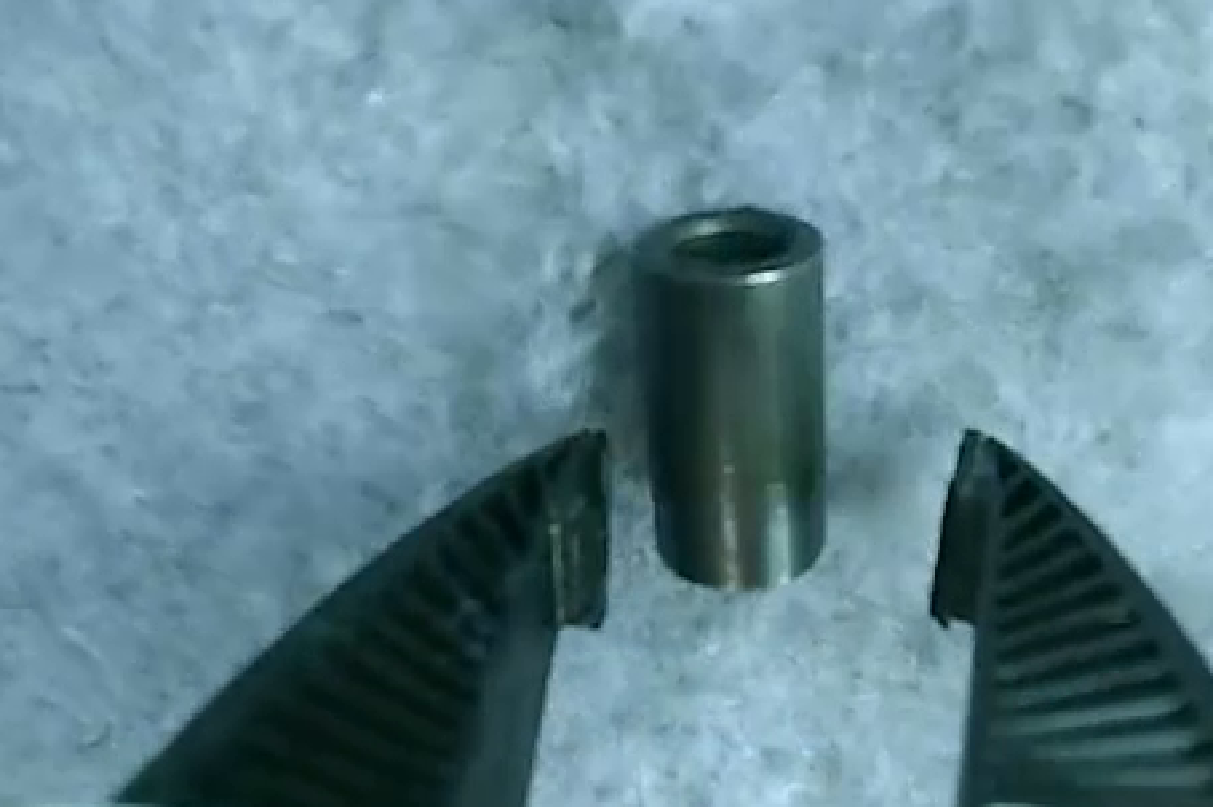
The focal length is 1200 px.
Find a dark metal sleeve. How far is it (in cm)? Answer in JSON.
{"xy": [733, 391], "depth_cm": 11.0}
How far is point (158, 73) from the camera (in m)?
0.114
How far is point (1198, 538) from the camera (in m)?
0.132
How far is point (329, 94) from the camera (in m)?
0.115
